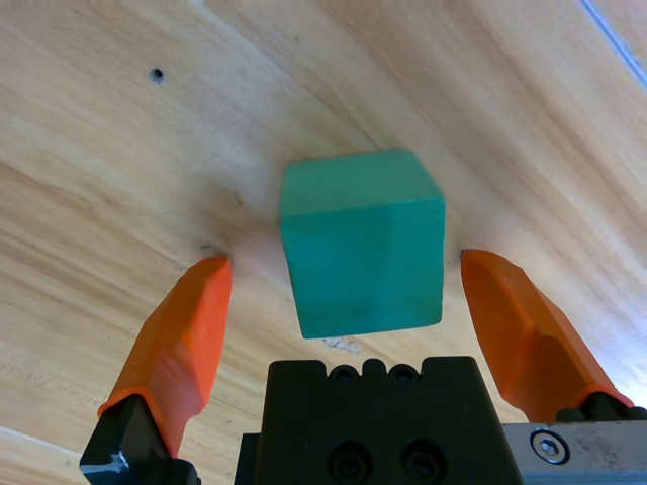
Range to the cube near (363, 241)? Measure in cm. Just the number.
9.9
What's the camera's distance to the point at (273, 466)? Measure in cm. Just the number.
6.1
Give the 3D distance separating the point at (198, 249) and the point at (71, 210). Measure in cm. Just the number.
4.5
Find the distance between the point at (273, 466) and the cube near (363, 241). Measure in cm. Just the number.
5.4
Does the point at (334, 44) lie farther from the camera than the point at (71, 210)?
Nope.
What depth does the camera see the point at (396, 247) at? Measure in cm. Just the number.
10.0
